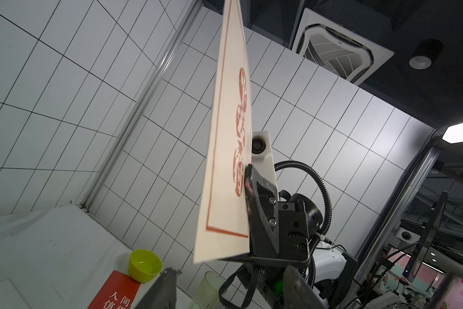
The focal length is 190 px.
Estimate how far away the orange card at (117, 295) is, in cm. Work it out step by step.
Actual span ≈ 9.1 cm
Edge pixels: (100, 288), (131, 302)
Apparent span = √((131 − 100)² + (302 − 288)²) = 34 px
Depth = focal length × actual span / apparent span = 190 × 9.1 / 34 = 50.9 cm
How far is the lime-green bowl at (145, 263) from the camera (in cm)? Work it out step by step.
Actual span ≈ 11.0 cm
Edge pixels: (131, 276), (154, 254)
Apparent span = √((154 − 131)² + (276 − 254)²) = 32 px
Depth = focal length × actual span / apparent span = 190 × 11.0 / 32 = 65.3 cm
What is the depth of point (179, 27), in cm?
79.8
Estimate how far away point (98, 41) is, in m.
0.552
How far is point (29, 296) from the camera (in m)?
0.409
